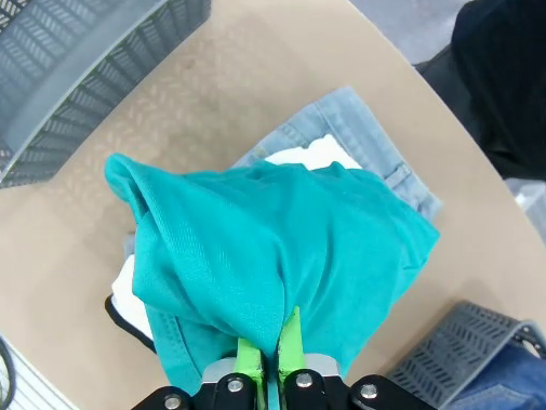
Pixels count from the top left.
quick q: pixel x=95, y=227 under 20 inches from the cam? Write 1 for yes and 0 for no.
1

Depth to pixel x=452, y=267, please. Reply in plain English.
Close to 17.7 inches.

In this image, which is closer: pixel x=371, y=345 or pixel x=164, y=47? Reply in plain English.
Pixel x=164, y=47 sits closer.

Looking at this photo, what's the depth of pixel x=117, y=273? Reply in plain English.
That's 16.5 inches.

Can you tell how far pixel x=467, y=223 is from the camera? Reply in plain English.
Maybe 17.7 inches.

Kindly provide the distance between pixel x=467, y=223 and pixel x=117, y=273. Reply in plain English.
It's about 16.6 inches.

